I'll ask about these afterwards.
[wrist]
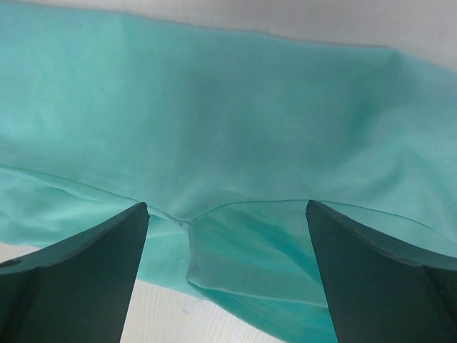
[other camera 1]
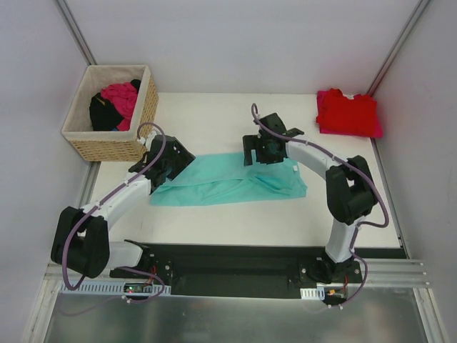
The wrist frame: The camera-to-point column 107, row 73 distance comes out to 20 cm.
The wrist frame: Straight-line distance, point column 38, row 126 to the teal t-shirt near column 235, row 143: 17 cm.
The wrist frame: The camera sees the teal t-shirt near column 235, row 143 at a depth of 20 cm.
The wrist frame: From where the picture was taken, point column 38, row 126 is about 23 cm away.
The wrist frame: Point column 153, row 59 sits 19 cm from the camera.
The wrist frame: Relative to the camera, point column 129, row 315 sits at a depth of 31 cm.
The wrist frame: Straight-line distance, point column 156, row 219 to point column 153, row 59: 13 cm.
